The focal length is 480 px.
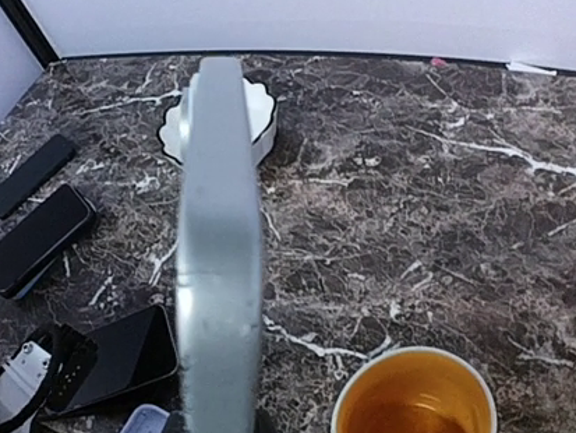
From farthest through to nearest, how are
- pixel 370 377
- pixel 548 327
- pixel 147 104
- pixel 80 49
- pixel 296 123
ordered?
pixel 80 49, pixel 147 104, pixel 296 123, pixel 548 327, pixel 370 377

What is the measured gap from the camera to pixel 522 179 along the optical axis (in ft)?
1.425

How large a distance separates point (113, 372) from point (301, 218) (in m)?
0.229

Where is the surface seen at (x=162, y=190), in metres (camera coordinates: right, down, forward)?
(-0.144, -0.029, 0.535)

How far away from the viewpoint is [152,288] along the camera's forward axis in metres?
0.459

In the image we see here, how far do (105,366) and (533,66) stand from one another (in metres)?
0.594

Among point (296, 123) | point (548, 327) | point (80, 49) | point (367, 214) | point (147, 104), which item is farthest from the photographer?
point (80, 49)

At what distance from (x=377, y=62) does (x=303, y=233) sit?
0.858ft

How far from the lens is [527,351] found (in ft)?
1.129

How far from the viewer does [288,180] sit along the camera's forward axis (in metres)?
0.501

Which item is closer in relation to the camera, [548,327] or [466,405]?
[466,405]

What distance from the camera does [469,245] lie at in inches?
16.15

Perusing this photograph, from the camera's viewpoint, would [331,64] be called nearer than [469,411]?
No

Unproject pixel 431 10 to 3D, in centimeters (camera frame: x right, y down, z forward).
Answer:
(18.2, -24.5, 53.0)

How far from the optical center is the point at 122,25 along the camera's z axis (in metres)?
0.718

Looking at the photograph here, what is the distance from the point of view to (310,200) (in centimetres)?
48.0

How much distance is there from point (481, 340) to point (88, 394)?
33.8cm

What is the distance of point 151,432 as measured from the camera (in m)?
0.357

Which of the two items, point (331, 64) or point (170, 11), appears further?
point (170, 11)

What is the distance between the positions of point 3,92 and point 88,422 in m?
0.679

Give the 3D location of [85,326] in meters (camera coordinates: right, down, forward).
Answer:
(-0.203, 0.115, 0.449)

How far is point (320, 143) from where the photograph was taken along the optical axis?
52.0cm

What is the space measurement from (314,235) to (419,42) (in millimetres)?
304
